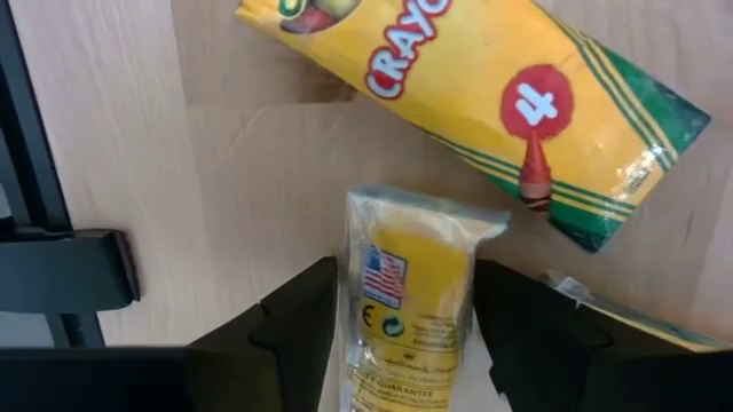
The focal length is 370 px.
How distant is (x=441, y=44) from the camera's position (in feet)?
0.207

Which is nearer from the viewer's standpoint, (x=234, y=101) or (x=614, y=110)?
(x=614, y=110)

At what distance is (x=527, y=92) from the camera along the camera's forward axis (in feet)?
0.211

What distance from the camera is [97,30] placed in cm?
8.6

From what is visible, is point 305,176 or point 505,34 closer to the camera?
point 505,34

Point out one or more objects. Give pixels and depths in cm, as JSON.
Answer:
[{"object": "crayon box", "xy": [481, 104], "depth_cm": 6.6}, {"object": "yellow wrapped packet", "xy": [411, 308], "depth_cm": 8.5}]

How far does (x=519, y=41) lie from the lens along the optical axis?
0.205ft

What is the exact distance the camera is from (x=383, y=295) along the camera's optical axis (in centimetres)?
8.6

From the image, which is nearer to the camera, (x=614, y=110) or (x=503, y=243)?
(x=614, y=110)

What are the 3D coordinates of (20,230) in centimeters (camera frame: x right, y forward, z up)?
(-9.9, 10.5, -0.6)

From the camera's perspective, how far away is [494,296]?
8.9 cm

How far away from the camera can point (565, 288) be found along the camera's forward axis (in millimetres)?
91

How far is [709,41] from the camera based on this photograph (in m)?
0.076

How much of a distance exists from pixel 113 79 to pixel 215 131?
27 mm

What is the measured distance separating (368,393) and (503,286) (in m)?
0.043

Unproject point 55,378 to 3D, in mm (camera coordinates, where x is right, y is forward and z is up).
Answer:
(-30, 35, -16)

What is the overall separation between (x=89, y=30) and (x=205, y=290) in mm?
72

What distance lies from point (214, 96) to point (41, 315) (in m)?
0.091
